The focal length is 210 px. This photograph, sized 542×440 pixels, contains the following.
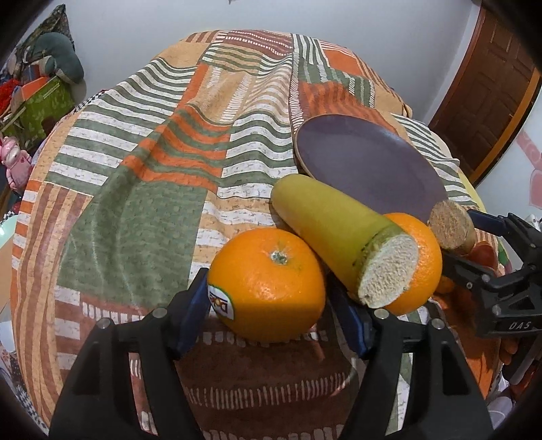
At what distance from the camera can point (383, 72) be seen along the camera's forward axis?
1159 mm

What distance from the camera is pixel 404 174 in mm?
213

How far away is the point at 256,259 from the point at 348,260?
3.9 centimetres

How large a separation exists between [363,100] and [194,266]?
452 mm

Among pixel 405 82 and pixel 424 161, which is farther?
pixel 405 82

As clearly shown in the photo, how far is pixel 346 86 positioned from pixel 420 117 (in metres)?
2.063

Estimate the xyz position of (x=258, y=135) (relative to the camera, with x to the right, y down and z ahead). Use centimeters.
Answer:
(-1.3, -8.2, 19.4)

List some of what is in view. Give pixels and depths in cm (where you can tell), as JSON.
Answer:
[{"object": "wooden door", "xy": [491, 95]}, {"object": "sticker", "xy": [221, 302], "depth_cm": 8.7}, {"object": "patchwork cloth", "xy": [152, 169], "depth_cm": 15.5}]

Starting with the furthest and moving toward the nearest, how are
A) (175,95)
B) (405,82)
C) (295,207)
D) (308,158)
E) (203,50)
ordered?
(405,82) → (203,50) → (175,95) → (308,158) → (295,207)

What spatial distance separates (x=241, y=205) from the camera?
15.8 centimetres

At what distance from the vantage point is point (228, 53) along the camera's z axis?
321mm

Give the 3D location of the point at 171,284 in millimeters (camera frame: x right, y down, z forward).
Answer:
(-57, 38, 105)

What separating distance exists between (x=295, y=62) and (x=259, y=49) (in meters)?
0.098

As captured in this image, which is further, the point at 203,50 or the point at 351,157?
the point at 203,50

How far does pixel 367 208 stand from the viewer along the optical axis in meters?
0.086

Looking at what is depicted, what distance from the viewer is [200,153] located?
19.0 cm

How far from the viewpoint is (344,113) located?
281 mm

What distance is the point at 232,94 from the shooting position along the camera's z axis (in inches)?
10.53
